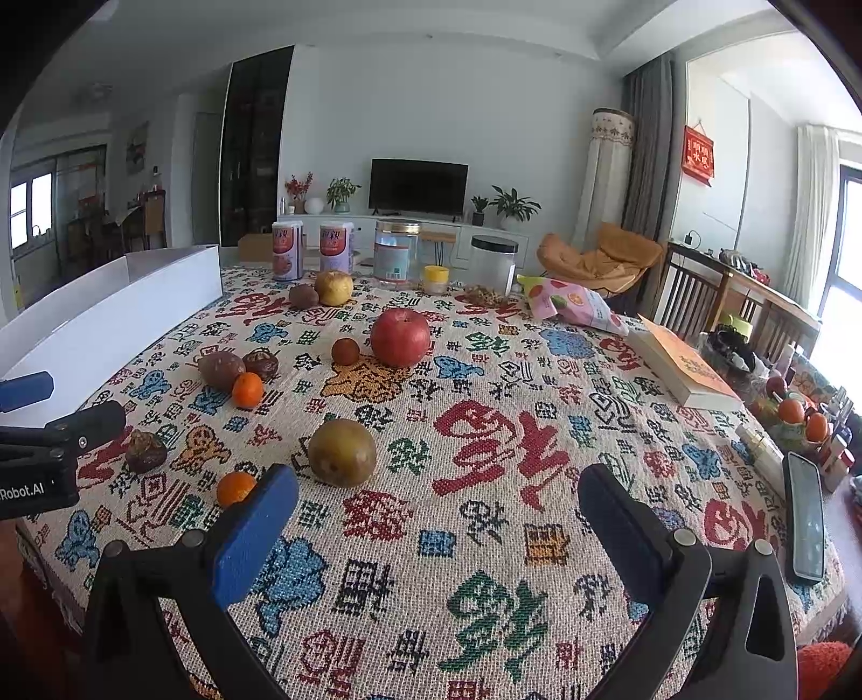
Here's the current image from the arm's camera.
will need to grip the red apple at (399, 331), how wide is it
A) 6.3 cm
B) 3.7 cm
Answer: A)
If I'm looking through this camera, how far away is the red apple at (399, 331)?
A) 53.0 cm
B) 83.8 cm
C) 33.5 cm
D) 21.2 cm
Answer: C)
